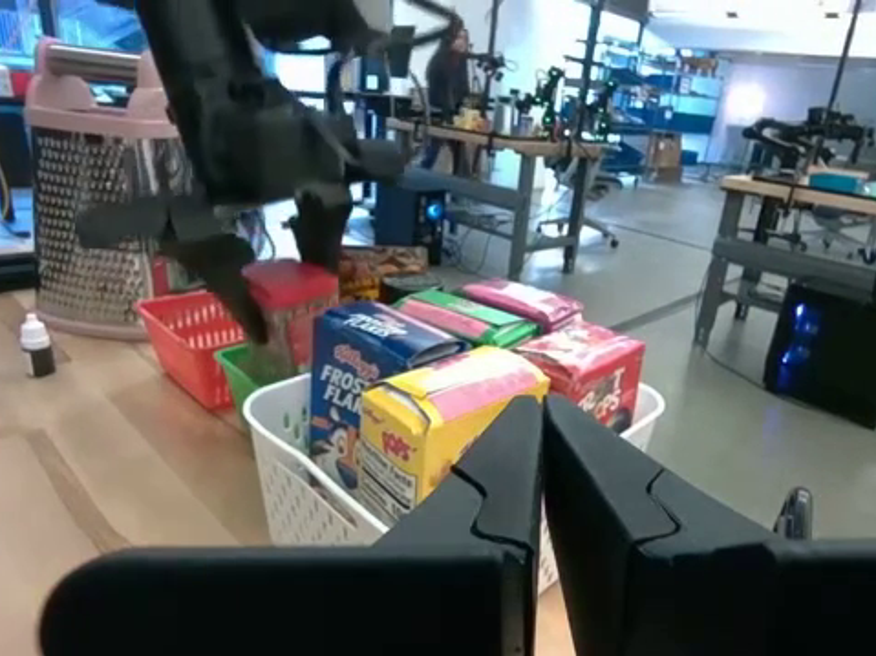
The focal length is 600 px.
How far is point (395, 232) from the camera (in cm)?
324.0
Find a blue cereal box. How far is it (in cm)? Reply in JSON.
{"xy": [375, 344], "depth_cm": 26.9}
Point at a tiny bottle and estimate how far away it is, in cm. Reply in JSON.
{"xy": [33, 331], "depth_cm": 44.1}
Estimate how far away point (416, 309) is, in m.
0.314
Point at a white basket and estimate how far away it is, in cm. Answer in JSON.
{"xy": [306, 519], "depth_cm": 26.4}
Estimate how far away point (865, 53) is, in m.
3.555
